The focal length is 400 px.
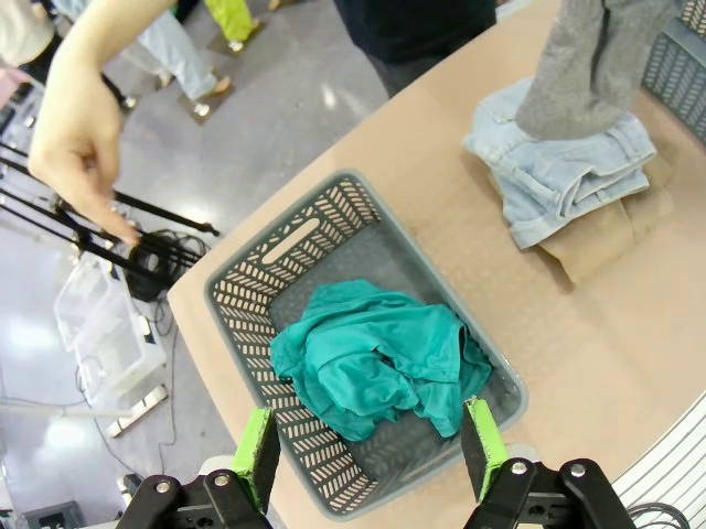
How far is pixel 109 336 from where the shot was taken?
71.30 inches

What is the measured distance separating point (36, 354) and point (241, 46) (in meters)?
2.435

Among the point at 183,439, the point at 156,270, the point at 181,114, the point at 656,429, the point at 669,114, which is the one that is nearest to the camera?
the point at 656,429

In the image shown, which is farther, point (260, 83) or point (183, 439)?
point (260, 83)

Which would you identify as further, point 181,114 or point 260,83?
point 181,114

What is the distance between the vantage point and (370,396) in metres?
0.395

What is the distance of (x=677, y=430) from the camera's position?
33.1 centimetres

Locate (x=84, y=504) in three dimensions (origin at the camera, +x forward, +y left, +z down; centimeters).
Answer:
(169.4, 159.8, 141.3)

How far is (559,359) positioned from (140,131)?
256.9 cm

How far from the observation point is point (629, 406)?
0.364 metres

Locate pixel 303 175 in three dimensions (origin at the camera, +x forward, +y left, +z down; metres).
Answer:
(0.585, 0.072, -0.138)

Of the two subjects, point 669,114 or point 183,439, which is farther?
point 183,439

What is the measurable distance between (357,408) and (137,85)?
290.8cm

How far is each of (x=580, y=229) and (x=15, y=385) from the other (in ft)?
11.243

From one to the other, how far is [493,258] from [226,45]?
232.5 cm

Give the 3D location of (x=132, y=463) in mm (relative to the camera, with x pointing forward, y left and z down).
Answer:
(1630, 1100, 984)

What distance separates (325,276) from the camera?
528 millimetres

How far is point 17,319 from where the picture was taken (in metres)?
2.305

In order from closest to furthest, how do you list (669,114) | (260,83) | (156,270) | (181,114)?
(669,114) < (156,270) < (260,83) < (181,114)

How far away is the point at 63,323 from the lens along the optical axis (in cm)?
182.4

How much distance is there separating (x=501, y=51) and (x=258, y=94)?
64.28 inches

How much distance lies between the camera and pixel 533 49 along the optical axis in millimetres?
507

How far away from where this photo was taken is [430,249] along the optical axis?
1.613ft
